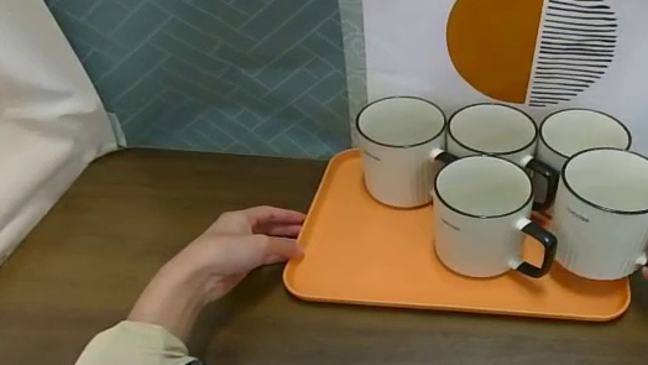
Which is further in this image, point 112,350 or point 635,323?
point 635,323

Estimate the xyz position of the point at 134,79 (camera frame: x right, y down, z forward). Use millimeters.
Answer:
(-173, -107, 642)

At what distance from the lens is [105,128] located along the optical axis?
682 mm

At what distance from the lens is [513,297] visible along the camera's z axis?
480mm

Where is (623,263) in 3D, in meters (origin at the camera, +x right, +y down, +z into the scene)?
(0.239, 0.072, 0.431)

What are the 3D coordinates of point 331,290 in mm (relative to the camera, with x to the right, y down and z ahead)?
(7, 104, 519)

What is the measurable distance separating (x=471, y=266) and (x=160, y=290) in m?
0.244

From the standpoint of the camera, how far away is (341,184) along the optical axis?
618 mm

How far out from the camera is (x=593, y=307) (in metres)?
0.453

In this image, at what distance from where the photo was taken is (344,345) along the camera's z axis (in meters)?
0.482

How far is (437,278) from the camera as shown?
0.510m

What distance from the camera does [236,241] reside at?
48.7cm

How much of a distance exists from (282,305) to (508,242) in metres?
0.204

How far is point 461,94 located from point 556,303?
0.242 metres

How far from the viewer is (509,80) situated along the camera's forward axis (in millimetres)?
540

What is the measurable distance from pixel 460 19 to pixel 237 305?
13.23 inches

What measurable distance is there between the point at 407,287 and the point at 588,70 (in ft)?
0.917

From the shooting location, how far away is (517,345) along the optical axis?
17.63 inches

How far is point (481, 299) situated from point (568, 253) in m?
0.089
